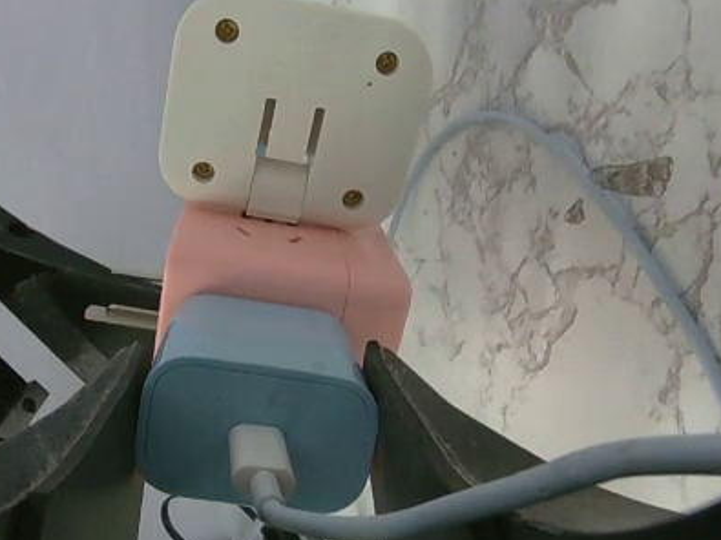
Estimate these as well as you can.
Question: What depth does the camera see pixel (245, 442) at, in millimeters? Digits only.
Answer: 121

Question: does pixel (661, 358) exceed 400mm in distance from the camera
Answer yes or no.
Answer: no

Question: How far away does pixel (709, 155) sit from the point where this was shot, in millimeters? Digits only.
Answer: 150

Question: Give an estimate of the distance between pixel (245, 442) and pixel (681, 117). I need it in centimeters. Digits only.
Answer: 11.0

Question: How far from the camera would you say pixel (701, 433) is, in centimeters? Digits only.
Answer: 16.4

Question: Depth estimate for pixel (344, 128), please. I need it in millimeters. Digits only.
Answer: 178

